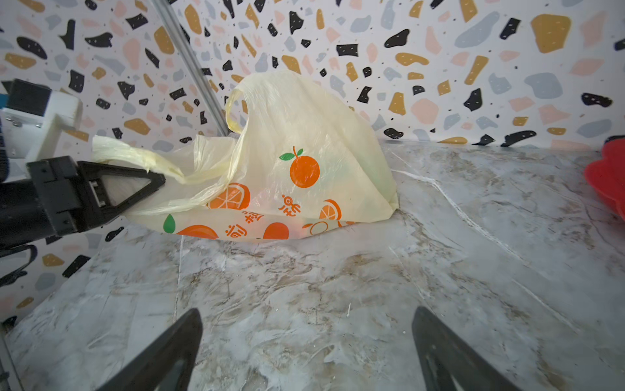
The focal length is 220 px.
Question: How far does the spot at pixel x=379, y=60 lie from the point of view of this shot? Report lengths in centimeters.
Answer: Estimated at 48.7 centimeters.

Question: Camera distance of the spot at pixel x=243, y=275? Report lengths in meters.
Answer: 0.395 meters or so.

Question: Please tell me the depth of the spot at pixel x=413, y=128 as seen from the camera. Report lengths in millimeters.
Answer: Approximately 547 millimeters.

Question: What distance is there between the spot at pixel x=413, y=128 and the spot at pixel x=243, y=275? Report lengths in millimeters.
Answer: ~503 millimeters

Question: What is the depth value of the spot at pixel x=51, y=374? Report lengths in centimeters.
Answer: I'd say 35.6 centimeters.

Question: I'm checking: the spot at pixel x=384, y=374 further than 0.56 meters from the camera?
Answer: Nope.

